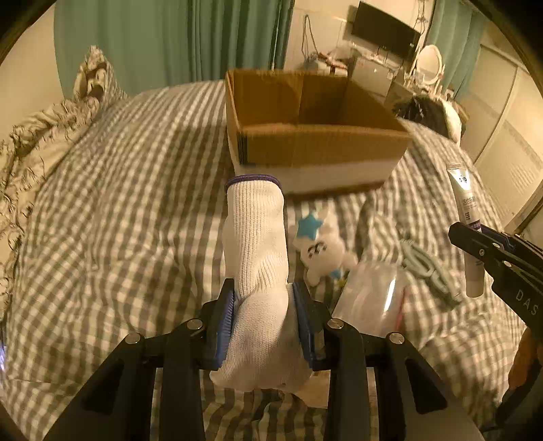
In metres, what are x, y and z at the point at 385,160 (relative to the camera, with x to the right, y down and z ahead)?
(0.155, -0.092, 0.221)

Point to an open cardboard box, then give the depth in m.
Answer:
[305, 136], 0.171 m

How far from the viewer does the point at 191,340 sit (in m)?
0.067

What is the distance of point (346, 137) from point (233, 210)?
14.2cm

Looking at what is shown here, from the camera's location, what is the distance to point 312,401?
0.129m

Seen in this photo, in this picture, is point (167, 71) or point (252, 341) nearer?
point (252, 341)

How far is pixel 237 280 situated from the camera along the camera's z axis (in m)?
0.107

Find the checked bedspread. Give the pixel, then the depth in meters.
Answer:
(119, 204), 0.232 meters

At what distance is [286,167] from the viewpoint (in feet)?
0.658

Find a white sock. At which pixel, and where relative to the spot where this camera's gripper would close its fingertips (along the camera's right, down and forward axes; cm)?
[258,258], offset (-0.2, -2.1, -2.1)

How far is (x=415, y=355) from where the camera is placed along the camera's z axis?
52 mm

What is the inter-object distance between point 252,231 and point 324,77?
1.088ft

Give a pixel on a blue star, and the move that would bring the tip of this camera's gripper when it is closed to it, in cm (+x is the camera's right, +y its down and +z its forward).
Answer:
[309,227], offset (4.5, -4.0, 7.1)

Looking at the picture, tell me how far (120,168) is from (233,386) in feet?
1.071

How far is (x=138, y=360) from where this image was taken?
5.3cm

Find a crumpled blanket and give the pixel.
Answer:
[44, 136]

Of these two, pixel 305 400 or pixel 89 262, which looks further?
pixel 89 262

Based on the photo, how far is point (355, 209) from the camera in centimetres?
26.3

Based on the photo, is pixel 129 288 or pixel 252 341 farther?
pixel 129 288

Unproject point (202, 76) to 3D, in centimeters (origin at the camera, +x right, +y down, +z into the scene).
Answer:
(-61.7, -157.8, 160.8)

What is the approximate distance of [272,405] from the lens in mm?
141

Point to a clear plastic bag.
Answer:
(370,295)

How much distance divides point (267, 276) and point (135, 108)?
1.708 ft
